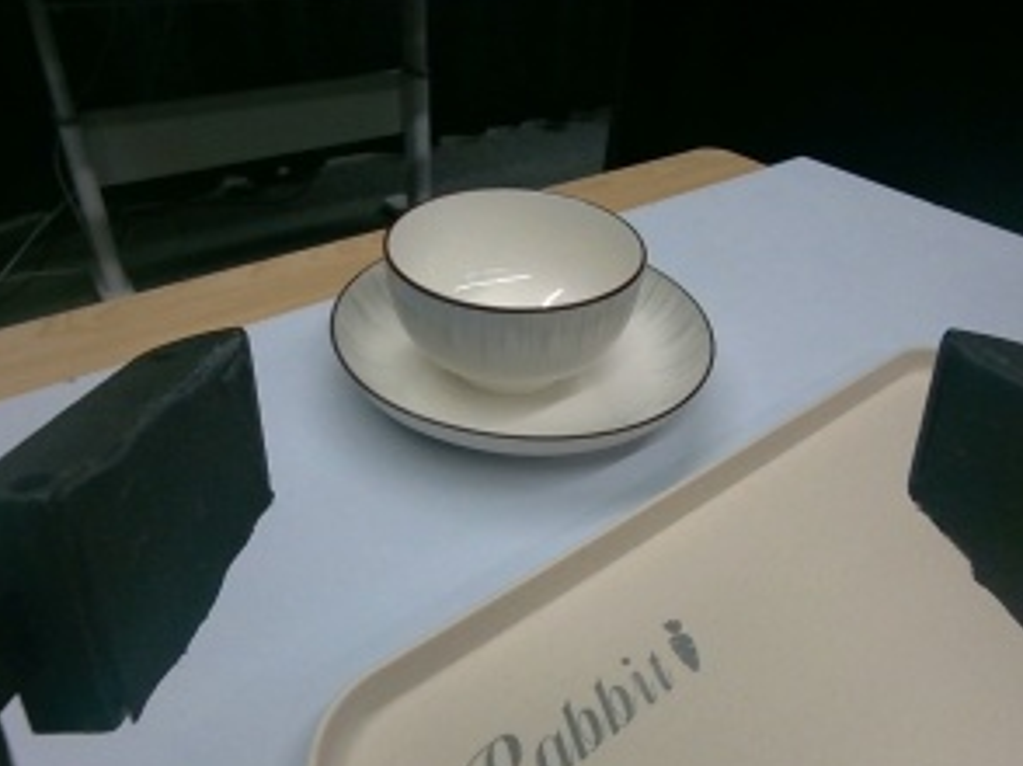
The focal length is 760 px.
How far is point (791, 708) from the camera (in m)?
0.241
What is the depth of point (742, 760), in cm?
22.6
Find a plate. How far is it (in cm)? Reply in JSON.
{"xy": [596, 409], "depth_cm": 35.1}
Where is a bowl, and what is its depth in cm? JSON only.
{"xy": [516, 262], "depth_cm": 38.3}
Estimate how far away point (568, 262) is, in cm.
37.5
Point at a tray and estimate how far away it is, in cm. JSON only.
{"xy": [763, 659], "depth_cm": 25.4}
